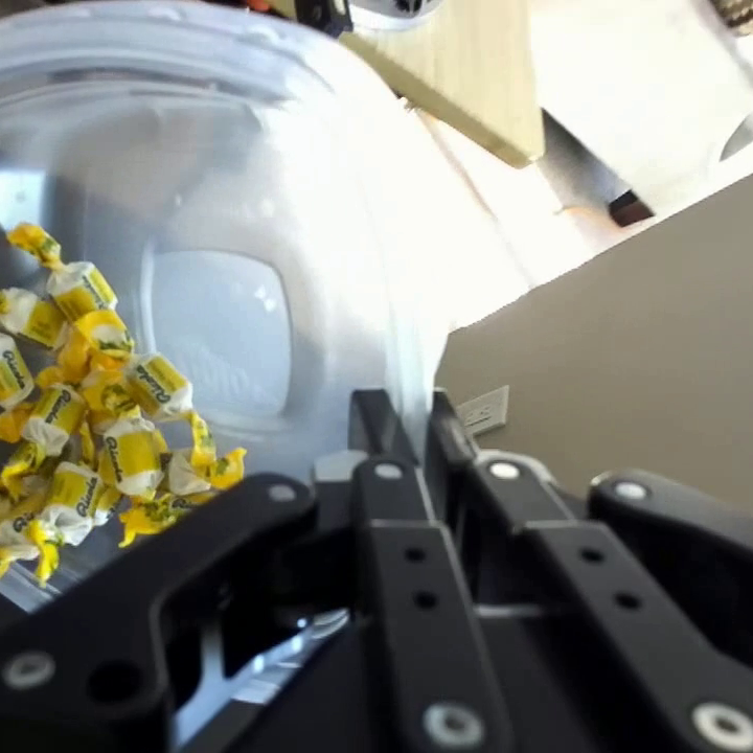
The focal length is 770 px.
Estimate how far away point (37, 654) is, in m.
0.088
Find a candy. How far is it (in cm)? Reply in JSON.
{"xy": [159, 385], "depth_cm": 20.6}
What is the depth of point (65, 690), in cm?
8.3
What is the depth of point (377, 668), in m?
0.082
